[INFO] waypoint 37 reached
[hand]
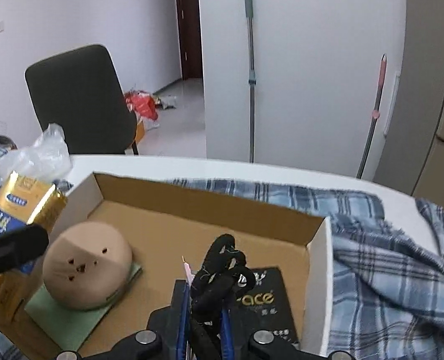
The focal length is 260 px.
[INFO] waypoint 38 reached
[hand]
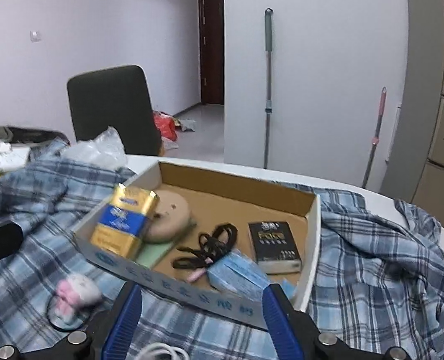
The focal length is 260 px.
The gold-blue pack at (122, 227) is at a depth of 25.6 centimetres.
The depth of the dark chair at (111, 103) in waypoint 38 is 100.3 centimetres.
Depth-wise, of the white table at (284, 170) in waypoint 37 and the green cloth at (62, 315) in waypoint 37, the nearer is the green cloth.
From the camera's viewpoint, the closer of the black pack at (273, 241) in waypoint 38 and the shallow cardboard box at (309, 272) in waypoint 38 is the shallow cardboard box.
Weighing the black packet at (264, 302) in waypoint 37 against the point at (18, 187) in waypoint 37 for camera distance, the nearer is the point at (18, 187) in waypoint 37.
